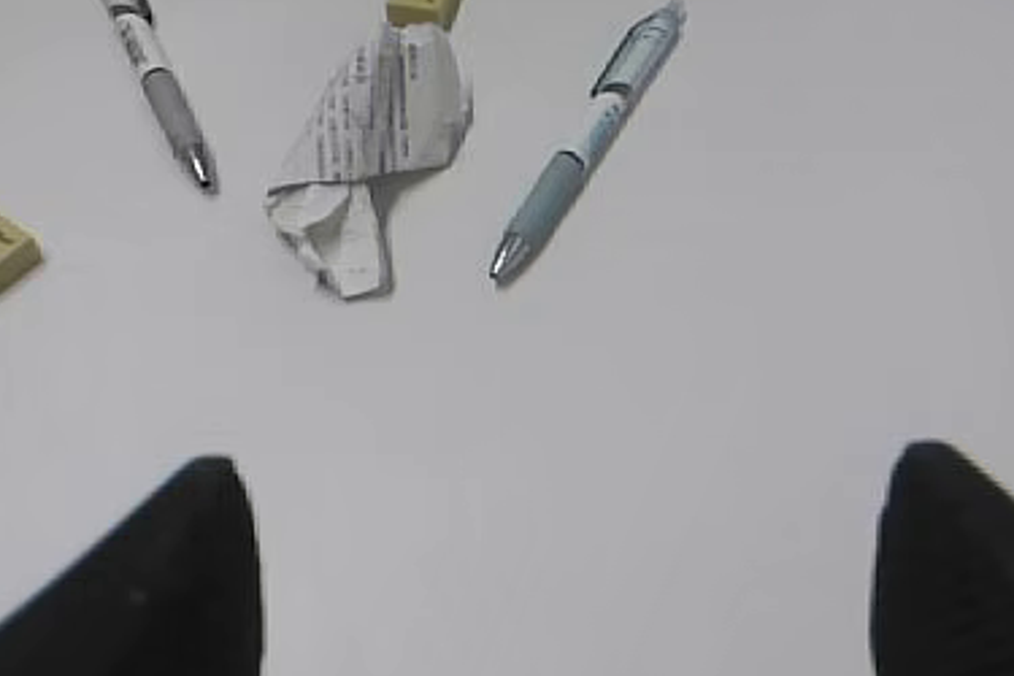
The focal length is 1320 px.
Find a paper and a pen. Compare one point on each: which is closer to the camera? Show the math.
Paper: pixel (396, 109), depth ~ 43.0 cm
Pen: pixel (647, 47), depth ~ 47.4 cm
Depths: 43.0 < 47.4
Answer: paper
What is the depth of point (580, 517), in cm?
36.7
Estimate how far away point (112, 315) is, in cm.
40.6
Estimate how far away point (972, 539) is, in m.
0.099
